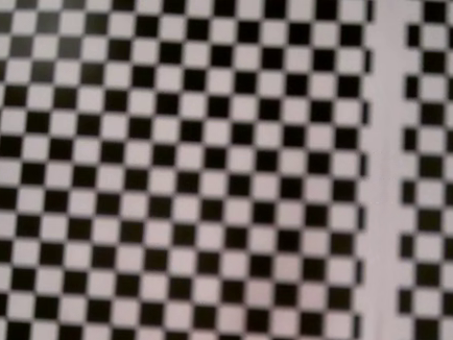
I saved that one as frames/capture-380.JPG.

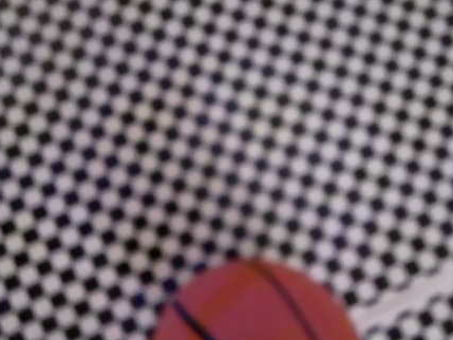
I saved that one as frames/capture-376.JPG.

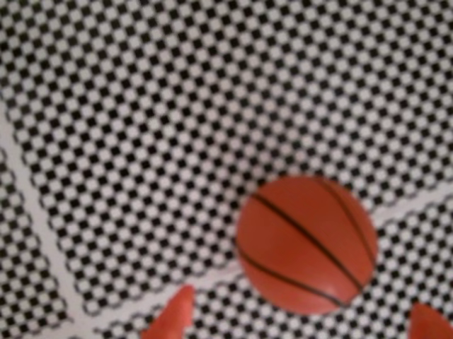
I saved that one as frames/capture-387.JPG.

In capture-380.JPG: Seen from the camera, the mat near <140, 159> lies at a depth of 0.094 m.
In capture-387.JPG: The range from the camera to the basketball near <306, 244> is 0.096 m.
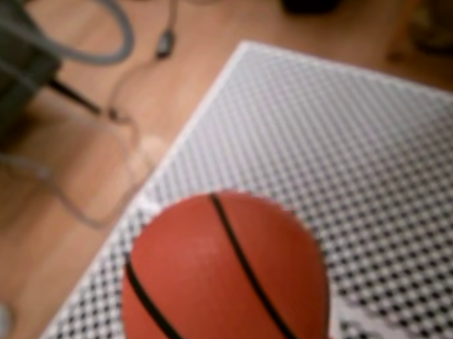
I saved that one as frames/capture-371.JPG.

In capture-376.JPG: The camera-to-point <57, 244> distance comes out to 0.149 m.
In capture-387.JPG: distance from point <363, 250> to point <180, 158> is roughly 0.107 m
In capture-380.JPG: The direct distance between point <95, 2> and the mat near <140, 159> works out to 0.043 m.
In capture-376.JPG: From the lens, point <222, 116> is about 0.159 m away.
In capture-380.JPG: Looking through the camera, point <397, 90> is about 0.089 m away.
